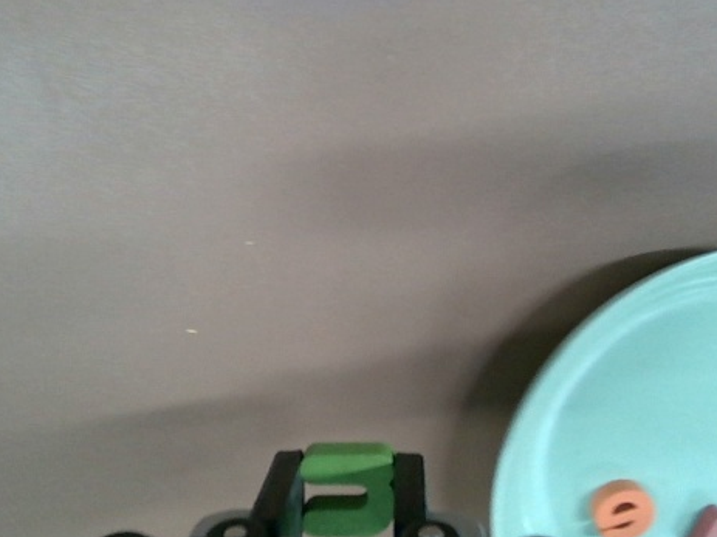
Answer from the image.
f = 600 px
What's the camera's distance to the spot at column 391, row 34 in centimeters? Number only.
20.6
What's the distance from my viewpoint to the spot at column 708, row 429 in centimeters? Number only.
24.3
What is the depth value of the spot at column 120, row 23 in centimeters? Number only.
20.2
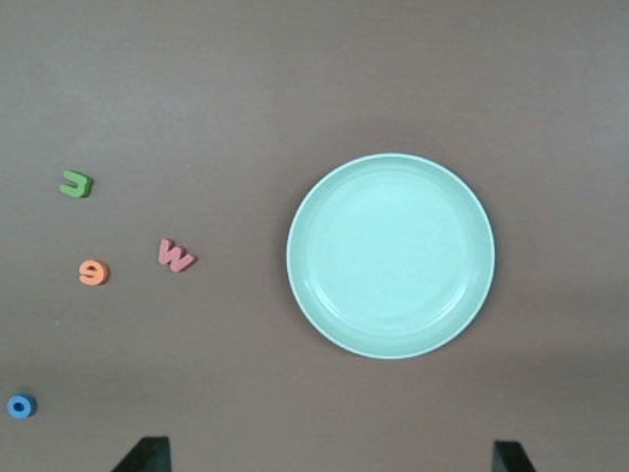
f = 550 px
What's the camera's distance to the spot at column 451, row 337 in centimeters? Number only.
52.0
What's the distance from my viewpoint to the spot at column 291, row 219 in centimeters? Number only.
55.1
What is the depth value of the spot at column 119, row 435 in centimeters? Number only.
59.9
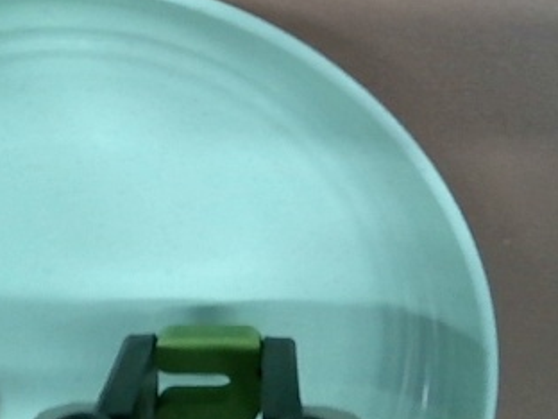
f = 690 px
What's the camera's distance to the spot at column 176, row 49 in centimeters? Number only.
14.6
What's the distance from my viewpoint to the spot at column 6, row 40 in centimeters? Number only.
14.4
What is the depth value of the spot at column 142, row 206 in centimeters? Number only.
16.9
